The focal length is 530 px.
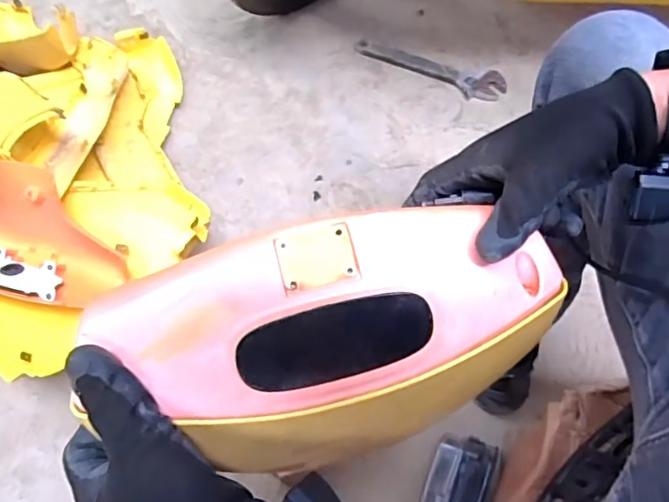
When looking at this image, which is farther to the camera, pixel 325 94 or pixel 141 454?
pixel 325 94

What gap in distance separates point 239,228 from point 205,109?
279 mm

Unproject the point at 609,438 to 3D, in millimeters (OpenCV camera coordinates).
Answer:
(297, 203, 576)

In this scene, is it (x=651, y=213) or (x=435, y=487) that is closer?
(x=651, y=213)

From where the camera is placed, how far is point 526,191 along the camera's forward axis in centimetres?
32.5

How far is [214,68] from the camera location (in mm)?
1060

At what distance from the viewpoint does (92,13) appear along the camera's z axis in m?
1.118

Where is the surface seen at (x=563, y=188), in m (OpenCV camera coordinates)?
(0.140, -0.038, 0.325)

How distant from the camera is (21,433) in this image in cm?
77.6

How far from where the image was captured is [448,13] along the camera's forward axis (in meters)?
1.132

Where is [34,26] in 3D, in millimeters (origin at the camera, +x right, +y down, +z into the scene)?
(-600, -448, 1063)

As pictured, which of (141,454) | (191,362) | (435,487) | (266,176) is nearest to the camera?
(141,454)

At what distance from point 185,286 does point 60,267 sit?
543 mm

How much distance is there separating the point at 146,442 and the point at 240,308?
86 millimetres

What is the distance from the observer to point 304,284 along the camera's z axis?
31.8 cm

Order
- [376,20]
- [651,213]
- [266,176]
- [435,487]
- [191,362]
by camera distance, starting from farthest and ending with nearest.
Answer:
1. [376,20]
2. [266,176]
3. [435,487]
4. [651,213]
5. [191,362]

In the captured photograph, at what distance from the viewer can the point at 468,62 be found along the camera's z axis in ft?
3.494

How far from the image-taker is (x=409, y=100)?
1.023 m

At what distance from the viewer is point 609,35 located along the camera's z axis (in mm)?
448

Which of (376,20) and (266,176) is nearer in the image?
(266,176)

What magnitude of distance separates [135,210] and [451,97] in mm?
608

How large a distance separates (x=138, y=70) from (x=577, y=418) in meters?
0.939

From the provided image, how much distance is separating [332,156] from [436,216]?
2.136 ft
